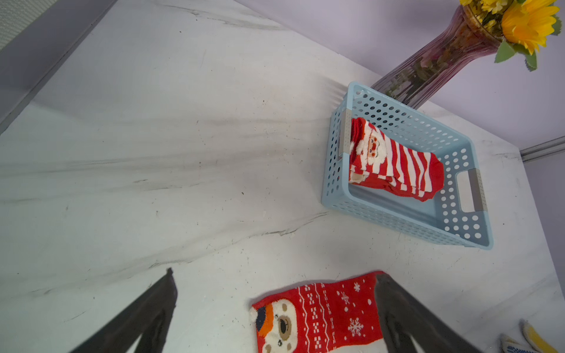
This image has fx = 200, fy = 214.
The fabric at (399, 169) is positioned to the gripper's right.
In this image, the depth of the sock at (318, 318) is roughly 27.8 cm.
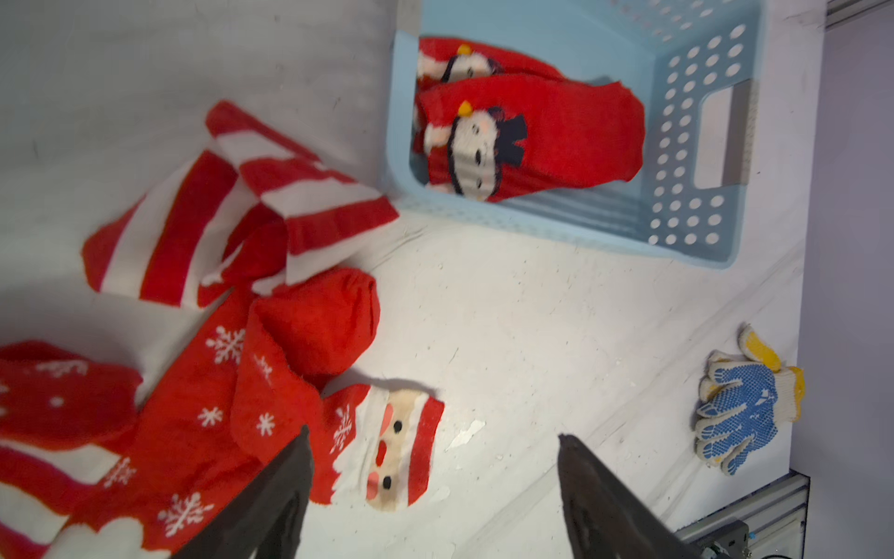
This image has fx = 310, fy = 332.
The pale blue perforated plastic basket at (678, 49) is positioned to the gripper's right.
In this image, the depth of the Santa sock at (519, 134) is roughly 24.0 cm.
